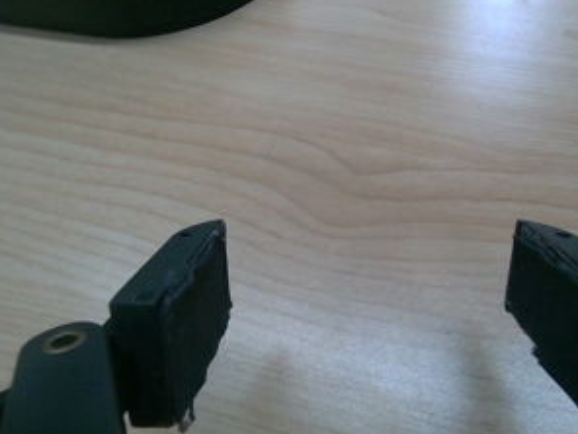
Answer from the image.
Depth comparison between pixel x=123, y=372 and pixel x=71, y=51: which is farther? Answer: Pixel x=71, y=51.
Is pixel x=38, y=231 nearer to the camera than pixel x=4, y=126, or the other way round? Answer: Pixel x=38, y=231.
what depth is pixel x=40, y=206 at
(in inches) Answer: ~6.8 inches.
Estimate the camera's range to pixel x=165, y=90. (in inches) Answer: ~8.0 inches.
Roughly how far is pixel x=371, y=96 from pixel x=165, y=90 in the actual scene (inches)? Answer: ~3.8 inches.
